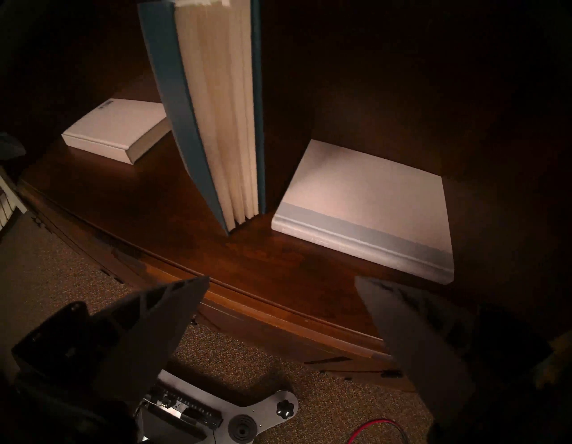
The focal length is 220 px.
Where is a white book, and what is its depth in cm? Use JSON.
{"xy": [378, 210], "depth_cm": 29.3}
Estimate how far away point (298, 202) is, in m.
0.296
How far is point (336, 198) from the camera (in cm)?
30.4
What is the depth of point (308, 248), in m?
0.277
